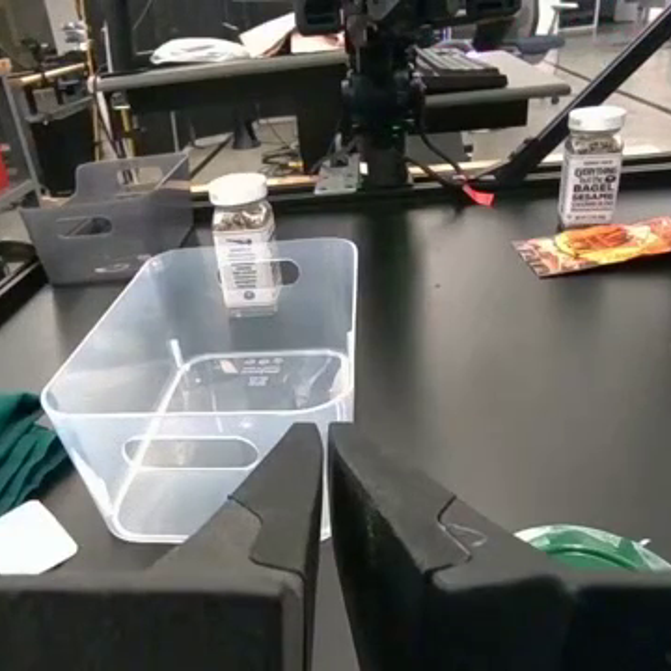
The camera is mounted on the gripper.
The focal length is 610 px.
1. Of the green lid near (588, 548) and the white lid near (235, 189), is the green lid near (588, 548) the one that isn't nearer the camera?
No
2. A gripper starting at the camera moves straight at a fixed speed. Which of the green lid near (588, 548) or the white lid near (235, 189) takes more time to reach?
The white lid
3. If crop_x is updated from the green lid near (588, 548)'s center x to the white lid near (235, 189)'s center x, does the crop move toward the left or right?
Left
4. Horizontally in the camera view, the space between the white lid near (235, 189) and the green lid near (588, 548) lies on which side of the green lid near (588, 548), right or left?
Left
